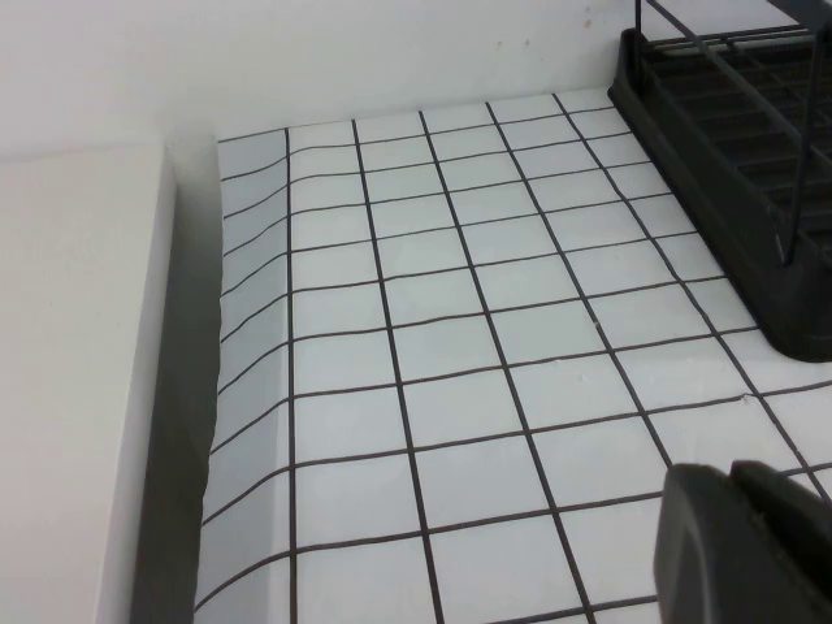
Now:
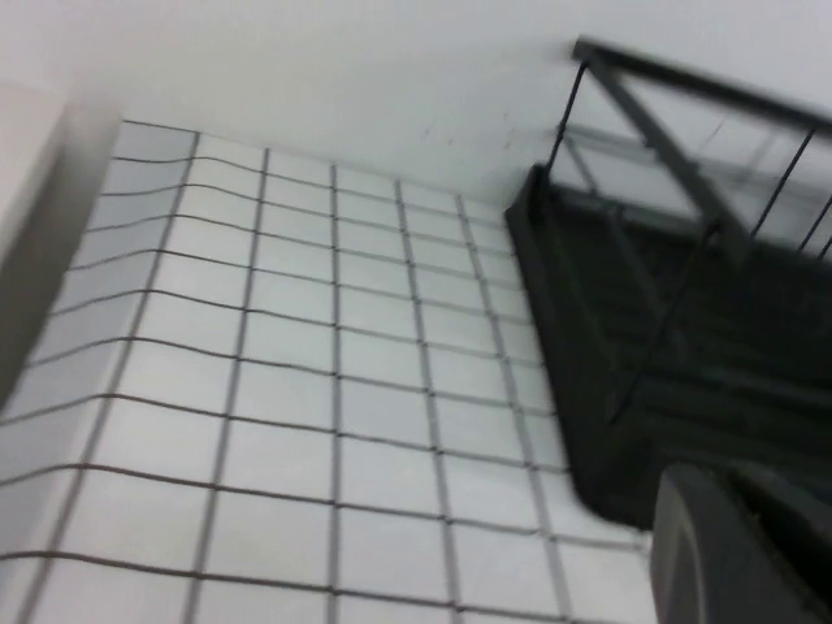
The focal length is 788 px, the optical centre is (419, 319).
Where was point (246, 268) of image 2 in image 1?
[370, 241]
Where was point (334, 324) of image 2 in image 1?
[469, 264]
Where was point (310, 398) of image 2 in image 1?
[469, 341]
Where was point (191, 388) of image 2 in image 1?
[360, 367]
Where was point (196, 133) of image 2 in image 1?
[285, 129]
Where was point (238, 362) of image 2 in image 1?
[391, 330]
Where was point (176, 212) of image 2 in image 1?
[291, 211]
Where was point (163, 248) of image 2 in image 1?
[291, 249]
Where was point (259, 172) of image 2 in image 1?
[352, 145]
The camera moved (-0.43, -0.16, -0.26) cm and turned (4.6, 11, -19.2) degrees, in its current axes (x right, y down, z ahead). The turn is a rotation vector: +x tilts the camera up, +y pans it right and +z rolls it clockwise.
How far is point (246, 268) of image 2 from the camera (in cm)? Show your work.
In image 1: (370, 241)
Lens distortion: small
Corrected for the turn = (370, 241) rotated by (-4.6, -11, 19.2) degrees = (237, 265)
Shift in x = 237 - 246 = -9 px, too small to triangulate
Depth ~ 46.9 cm
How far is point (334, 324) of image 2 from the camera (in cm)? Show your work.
In image 1: (469, 264)
Lens distortion: small
Corrected for the turn = (469, 264) rotated by (-4.6, -11, 19.2) degrees = (325, 321)
Shift in x = 325 - 334 = -9 px, too small to triangulate
Depth ~ 45.3 cm
